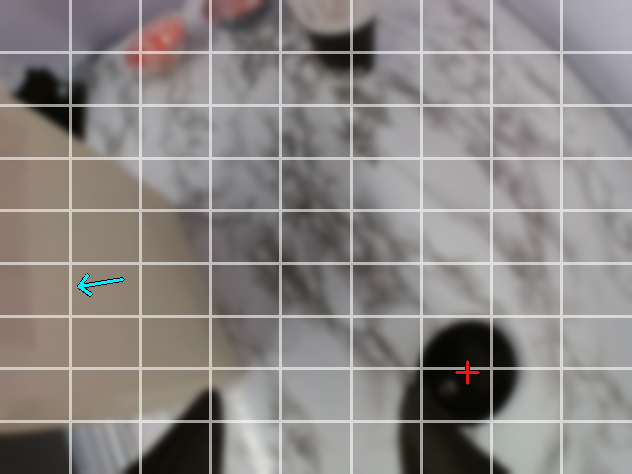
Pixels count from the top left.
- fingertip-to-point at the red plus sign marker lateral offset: Right by 13.8 cm.
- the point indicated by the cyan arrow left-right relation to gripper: Left.
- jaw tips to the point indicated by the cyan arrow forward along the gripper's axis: 7.7 cm.
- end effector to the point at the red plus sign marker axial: 11.7 cm.
